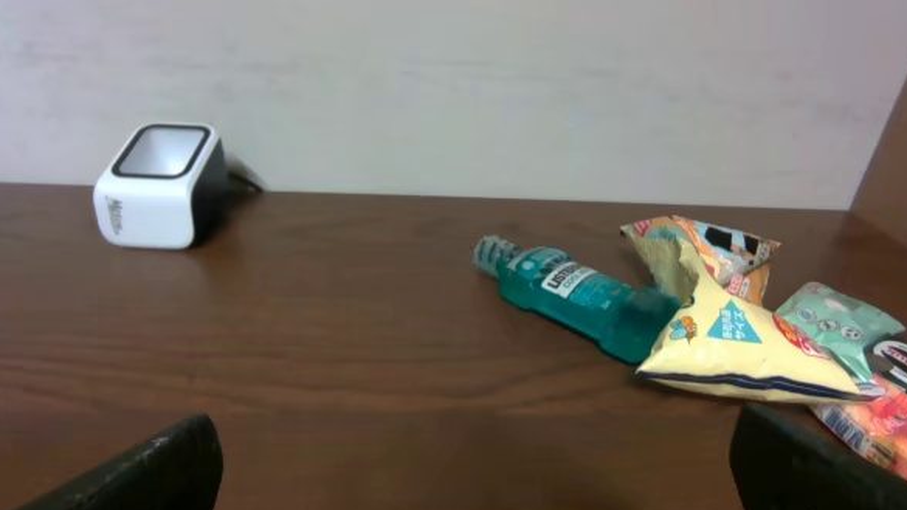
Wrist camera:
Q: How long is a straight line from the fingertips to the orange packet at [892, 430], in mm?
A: 337 mm.
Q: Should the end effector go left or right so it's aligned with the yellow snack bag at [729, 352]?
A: Right.
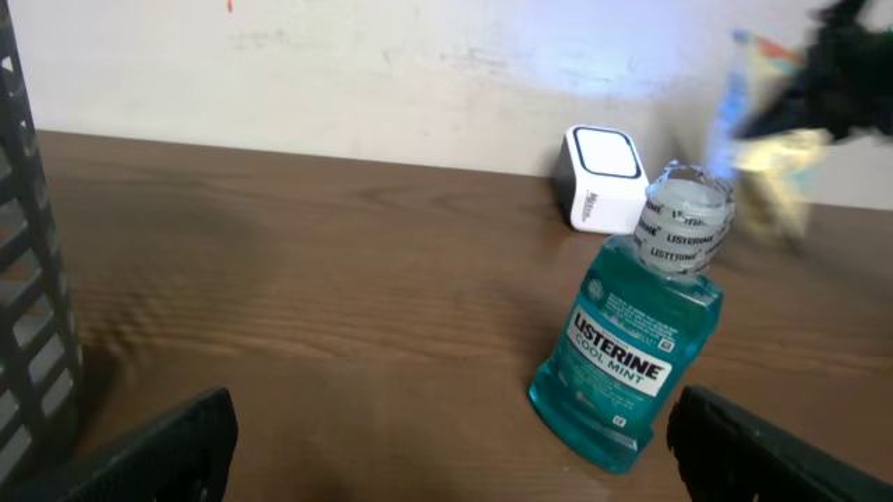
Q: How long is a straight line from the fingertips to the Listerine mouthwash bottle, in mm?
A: 156 mm.
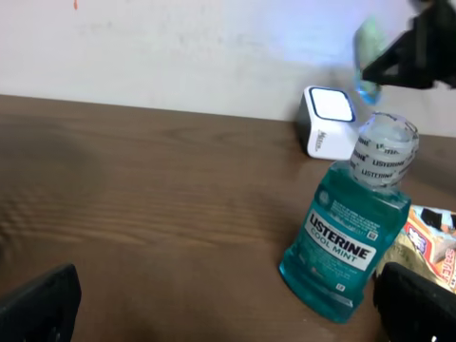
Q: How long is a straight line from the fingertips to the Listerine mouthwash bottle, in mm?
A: 157 mm.
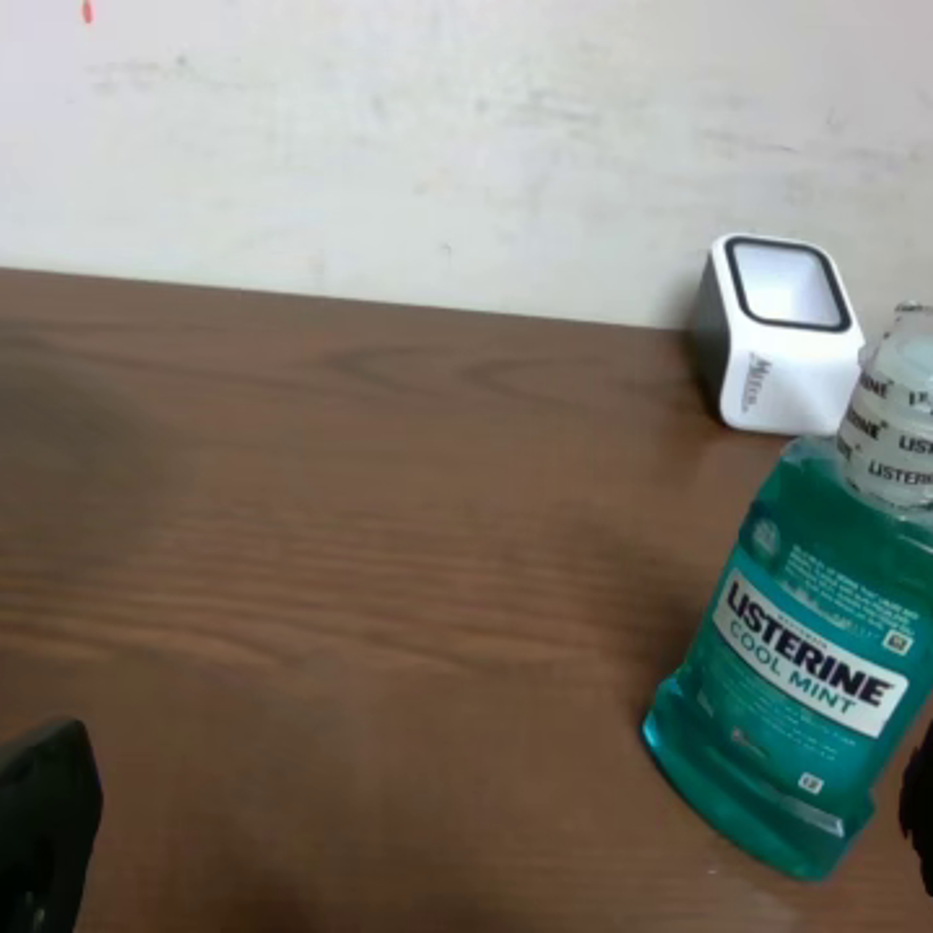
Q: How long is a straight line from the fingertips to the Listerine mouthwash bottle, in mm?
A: 156 mm.
